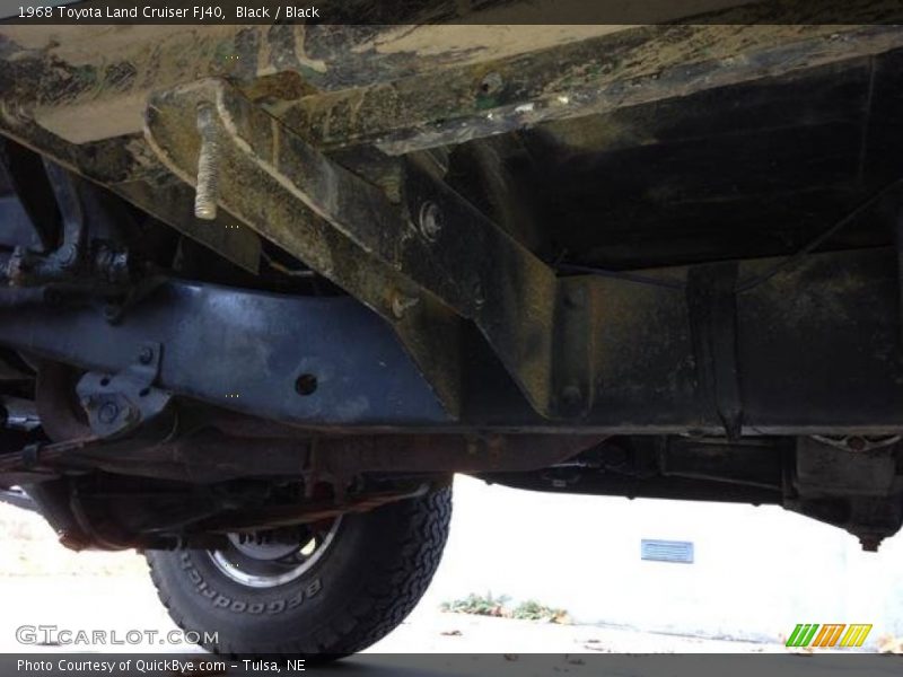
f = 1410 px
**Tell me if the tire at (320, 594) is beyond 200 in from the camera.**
No.

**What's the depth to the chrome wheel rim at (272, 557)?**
Approx. 357.2 cm.

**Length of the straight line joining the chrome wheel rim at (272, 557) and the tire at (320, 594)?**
Approx. 21.8 cm.

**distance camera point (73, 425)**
Approx. 271.3 cm.

